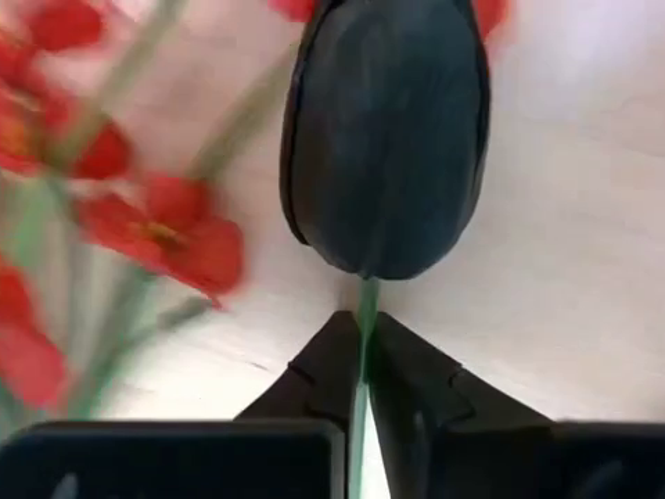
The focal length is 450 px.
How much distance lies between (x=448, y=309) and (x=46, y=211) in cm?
10.1

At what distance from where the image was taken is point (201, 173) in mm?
100

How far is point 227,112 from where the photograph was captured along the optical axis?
94 millimetres

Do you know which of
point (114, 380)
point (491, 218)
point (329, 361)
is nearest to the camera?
point (329, 361)

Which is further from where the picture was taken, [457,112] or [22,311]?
[22,311]

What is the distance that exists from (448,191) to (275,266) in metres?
0.04

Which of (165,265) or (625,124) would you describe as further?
(165,265)

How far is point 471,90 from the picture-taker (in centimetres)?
8.1

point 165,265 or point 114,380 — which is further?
point 114,380

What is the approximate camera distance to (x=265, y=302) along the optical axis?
0.11 m

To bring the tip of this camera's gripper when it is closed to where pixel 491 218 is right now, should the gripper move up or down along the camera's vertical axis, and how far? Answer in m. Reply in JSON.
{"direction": "up", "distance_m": 0.026}

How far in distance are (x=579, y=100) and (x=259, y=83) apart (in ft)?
0.20

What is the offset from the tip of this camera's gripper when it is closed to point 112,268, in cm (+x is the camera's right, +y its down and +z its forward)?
(-6.3, -1.4, 0.3)

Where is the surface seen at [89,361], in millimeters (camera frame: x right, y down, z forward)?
(-69, 32, 123)

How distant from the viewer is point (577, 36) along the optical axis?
0.268ft

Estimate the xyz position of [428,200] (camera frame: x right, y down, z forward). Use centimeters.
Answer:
(1.8, -0.9, 8.5)

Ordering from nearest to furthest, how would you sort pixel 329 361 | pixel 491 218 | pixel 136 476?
pixel 136 476 < pixel 329 361 < pixel 491 218

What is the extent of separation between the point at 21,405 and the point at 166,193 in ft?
0.26

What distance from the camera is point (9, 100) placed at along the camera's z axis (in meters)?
0.10

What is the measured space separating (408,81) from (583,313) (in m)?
0.07

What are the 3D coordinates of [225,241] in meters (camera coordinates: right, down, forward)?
(-0.026, -0.002, 0.106)

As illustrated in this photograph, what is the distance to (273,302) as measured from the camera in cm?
11.4

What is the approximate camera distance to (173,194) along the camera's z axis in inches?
4.01

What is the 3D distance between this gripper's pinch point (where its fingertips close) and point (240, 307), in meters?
0.03

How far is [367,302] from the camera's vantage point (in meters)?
0.11

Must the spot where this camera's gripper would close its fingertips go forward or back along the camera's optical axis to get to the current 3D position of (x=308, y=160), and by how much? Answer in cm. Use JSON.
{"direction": "back", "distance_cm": 2.3}

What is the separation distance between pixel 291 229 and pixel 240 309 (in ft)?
0.10
